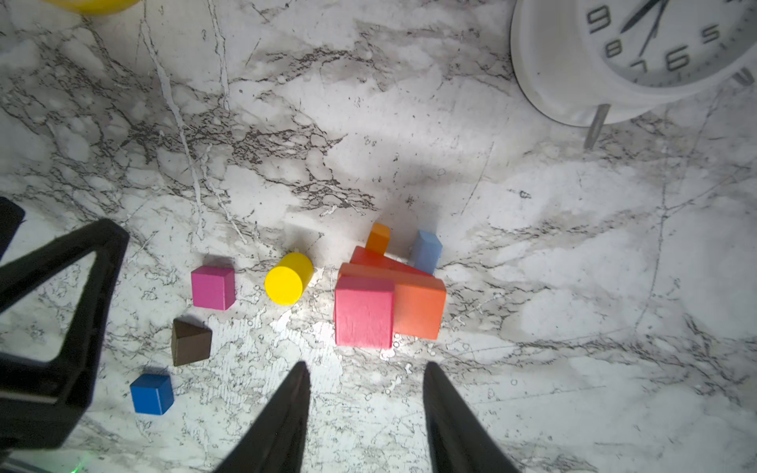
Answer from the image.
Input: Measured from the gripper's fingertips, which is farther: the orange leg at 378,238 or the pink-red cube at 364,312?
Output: orange leg
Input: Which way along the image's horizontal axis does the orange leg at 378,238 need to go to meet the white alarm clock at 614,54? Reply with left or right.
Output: right
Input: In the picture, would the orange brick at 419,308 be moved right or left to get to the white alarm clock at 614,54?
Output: right
